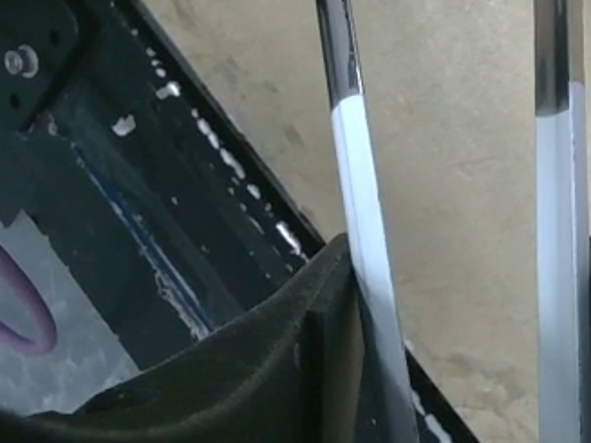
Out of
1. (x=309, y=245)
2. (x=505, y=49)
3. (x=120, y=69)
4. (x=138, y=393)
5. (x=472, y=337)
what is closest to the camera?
(x=138, y=393)

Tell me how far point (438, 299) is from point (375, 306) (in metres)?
0.14

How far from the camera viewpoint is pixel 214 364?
91mm

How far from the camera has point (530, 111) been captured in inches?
9.10

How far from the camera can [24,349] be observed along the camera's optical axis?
15.91 inches

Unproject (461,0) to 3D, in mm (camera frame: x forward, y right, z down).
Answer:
(235, 51, -69)

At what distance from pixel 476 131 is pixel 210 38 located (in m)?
0.11

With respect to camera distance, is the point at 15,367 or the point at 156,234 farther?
the point at 15,367

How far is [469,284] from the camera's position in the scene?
0.26 metres

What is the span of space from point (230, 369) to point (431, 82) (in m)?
0.18

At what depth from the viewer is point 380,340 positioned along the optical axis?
0.13 m

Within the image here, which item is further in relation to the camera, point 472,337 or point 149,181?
point 149,181

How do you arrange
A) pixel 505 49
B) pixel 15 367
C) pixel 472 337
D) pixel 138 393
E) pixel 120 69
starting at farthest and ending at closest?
pixel 15 367 > pixel 120 69 > pixel 472 337 > pixel 505 49 > pixel 138 393

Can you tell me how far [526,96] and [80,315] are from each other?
0.24 m

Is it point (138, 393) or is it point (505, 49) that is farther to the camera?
point (505, 49)

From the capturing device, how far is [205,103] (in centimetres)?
31.7

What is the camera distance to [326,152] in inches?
11.18

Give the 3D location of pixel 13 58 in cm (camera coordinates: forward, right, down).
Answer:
(34.9, -11.2, -6.7)

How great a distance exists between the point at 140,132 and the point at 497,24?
0.527 ft

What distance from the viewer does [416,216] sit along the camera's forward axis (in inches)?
10.55

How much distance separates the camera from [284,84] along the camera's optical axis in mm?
286

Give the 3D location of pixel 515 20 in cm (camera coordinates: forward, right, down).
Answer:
(22.6, 6.6, -6.1)

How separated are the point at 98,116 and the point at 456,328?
17.3cm
